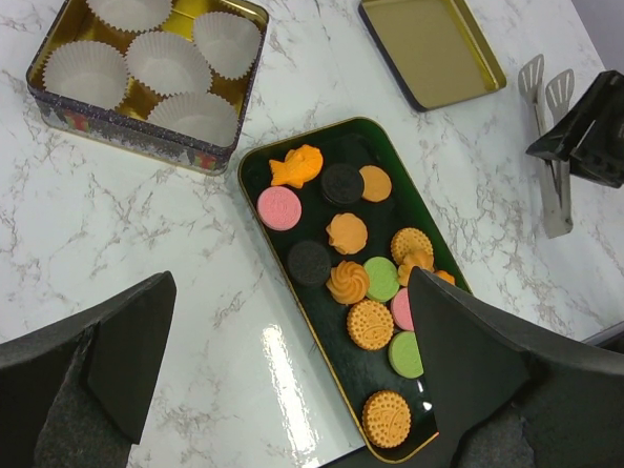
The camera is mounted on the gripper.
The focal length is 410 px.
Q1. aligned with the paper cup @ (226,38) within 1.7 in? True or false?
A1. False

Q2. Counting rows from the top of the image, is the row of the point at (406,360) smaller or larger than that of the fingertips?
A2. Larger

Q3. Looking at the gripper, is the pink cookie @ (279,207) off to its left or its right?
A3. Left

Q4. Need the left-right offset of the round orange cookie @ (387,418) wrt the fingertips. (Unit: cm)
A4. Right by 8.7 cm

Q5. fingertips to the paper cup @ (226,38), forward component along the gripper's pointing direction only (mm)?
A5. 336 mm

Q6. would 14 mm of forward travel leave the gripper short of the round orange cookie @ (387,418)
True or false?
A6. True

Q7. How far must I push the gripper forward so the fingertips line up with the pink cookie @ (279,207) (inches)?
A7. 7.5 in

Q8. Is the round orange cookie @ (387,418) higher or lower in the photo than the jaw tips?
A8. Lower

